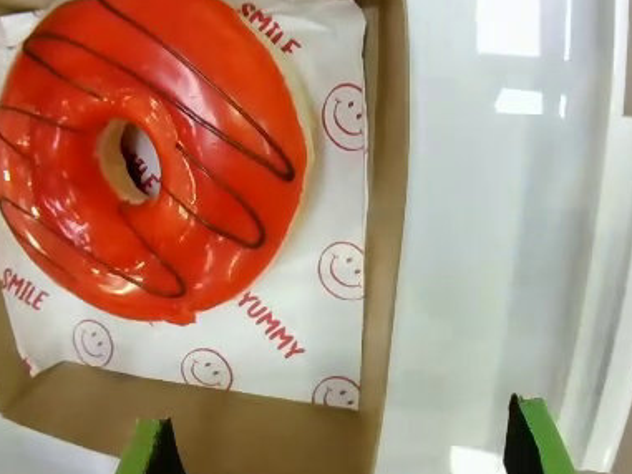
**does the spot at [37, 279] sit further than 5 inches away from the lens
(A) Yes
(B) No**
(A) Yes

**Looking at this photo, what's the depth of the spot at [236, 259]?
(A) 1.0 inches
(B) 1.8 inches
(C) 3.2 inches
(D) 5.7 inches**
(D) 5.7 inches

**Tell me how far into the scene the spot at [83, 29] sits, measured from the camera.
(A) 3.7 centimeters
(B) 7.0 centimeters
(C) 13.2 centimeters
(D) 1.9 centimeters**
(C) 13.2 centimeters

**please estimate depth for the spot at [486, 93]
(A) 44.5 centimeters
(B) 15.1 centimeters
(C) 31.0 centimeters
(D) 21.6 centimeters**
(B) 15.1 centimeters

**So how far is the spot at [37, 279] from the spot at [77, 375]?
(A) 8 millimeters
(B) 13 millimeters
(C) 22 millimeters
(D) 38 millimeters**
(D) 38 millimeters

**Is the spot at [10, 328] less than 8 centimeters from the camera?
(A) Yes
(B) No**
(B) No

